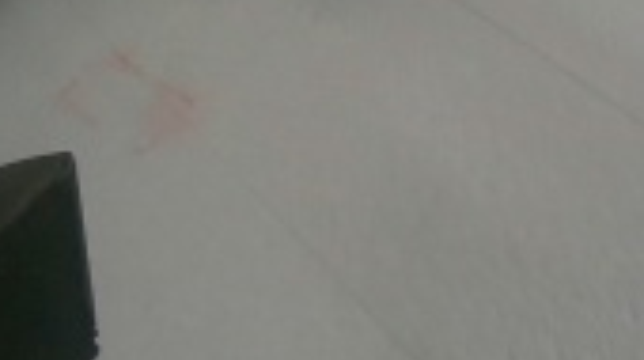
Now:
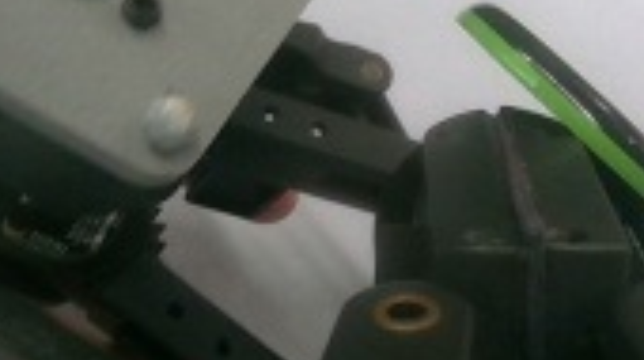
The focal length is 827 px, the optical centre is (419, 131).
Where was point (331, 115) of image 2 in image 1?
out of view
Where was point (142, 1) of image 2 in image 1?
out of view
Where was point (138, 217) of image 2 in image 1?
out of view
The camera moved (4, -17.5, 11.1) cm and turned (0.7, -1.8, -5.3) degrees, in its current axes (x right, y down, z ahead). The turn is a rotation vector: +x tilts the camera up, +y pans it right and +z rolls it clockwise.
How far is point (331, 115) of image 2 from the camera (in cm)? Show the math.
Match in image 1: out of view, so can't triangulate
Depth by eye ≈ 16.3 cm
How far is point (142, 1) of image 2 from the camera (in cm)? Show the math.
Match in image 1: out of view, so can't triangulate
Depth by eye ≈ 7.3 cm
